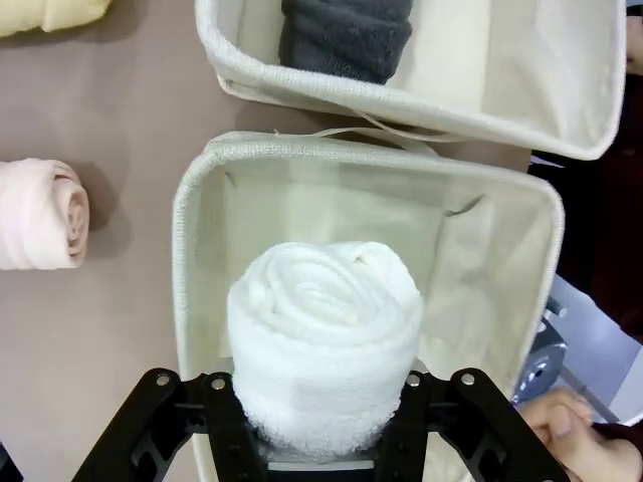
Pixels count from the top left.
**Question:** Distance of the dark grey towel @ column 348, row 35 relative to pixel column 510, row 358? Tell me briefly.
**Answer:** 24.3 cm

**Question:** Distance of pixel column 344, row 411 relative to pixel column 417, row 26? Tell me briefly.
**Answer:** 27.0 cm

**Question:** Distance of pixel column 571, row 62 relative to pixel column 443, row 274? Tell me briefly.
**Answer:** 20.1 cm

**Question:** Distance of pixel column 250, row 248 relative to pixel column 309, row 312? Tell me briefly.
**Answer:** 19.1 cm

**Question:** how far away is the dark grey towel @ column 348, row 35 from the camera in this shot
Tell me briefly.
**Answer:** Approximately 17.4 cm.

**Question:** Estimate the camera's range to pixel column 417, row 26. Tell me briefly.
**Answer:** Looks like 23.9 cm.

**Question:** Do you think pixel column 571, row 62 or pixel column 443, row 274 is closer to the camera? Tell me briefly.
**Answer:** Pixel column 571, row 62 is the nearer one.

